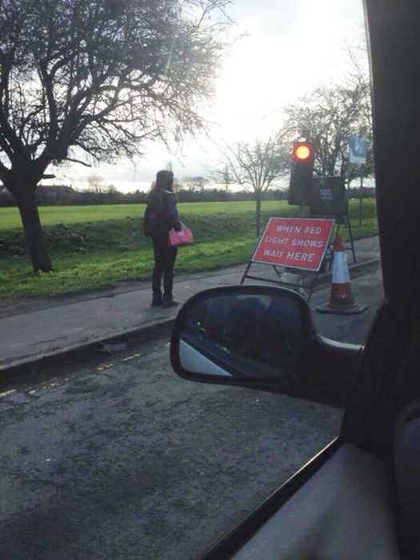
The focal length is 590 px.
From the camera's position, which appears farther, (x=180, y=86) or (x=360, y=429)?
(x=180, y=86)

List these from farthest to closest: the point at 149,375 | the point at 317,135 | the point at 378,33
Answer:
the point at 317,135, the point at 149,375, the point at 378,33

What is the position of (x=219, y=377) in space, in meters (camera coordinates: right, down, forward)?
(0.03, 0.29, 1.76)

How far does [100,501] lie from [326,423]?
177cm

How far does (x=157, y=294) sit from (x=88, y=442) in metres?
4.19

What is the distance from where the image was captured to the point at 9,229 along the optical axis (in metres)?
19.3

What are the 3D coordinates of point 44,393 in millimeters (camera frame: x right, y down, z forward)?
(-1446, 988, 5133)

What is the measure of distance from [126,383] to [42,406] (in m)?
0.79

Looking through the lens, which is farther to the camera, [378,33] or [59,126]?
[59,126]

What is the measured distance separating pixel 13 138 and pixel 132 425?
28.8 ft

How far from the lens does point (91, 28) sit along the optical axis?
10109 millimetres

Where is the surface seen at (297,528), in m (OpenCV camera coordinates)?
(0.18, 0.53, 1.25)

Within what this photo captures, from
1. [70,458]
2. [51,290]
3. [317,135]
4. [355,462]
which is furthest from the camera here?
[317,135]

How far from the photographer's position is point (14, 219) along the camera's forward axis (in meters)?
22.9

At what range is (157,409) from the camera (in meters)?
4.63

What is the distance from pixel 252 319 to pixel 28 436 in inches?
120

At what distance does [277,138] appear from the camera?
19391mm

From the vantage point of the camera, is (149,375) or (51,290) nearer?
(149,375)

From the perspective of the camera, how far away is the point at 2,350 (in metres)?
6.13

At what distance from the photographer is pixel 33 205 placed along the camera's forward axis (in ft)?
41.3

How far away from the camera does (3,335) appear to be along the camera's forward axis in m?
6.76

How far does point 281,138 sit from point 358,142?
11.4 m

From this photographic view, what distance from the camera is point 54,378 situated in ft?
18.2
